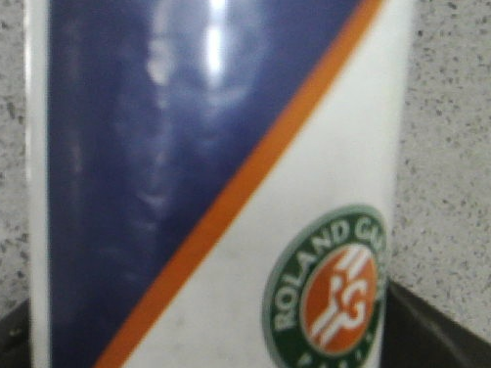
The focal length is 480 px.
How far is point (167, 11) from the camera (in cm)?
6.1
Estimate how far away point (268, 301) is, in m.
0.07
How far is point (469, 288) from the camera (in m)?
0.18
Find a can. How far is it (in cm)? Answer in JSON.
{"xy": [214, 110], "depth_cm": 6.3}
